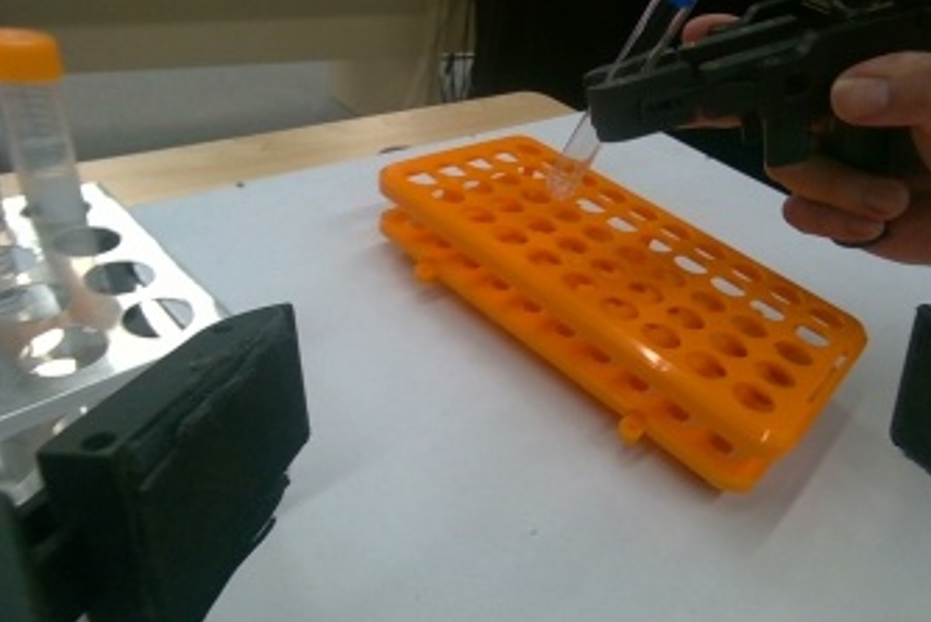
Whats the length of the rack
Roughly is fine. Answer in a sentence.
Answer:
My estimate is 24 centimetres.
